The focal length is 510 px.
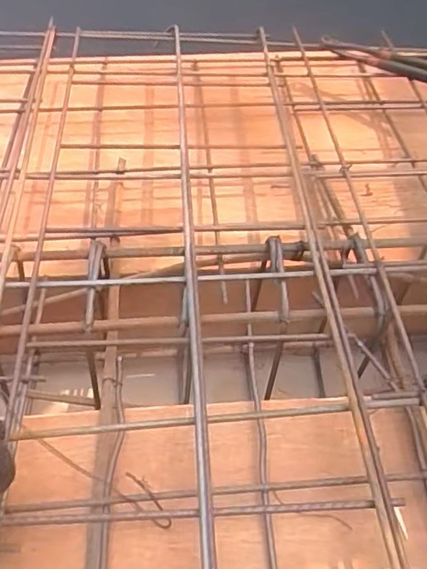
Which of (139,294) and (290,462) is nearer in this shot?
(290,462)

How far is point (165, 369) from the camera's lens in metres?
0.779

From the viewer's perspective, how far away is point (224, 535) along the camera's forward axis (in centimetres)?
45.2

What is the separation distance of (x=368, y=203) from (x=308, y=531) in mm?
477

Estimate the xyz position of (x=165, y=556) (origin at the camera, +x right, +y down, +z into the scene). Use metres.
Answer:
(-0.040, 0.225, 0.439)

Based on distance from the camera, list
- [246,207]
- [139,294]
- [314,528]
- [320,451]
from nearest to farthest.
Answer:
[314,528]
[320,451]
[139,294]
[246,207]

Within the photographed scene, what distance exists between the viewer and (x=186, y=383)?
0.758 m

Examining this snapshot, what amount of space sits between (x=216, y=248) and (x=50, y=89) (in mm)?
542

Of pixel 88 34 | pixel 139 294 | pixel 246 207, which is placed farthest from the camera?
pixel 88 34

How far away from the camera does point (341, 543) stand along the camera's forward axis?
45.1 centimetres

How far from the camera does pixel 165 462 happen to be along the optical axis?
0.492 meters

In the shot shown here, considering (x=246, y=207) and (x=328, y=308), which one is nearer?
(x=328, y=308)

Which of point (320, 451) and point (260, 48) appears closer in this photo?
point (320, 451)

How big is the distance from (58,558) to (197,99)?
67.5 centimetres

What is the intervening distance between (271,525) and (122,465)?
0.144 metres

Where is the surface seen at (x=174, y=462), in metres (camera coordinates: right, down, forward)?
(-0.037, 0.167, 0.492)

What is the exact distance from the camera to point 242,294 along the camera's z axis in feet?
2.180

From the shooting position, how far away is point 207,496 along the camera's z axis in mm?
411

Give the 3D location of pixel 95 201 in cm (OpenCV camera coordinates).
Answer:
(-16.9, -12.1, 73.2)

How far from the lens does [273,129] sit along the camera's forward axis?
2.790 feet

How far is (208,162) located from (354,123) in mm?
289

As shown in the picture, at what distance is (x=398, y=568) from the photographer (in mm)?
389

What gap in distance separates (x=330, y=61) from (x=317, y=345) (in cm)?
49.6
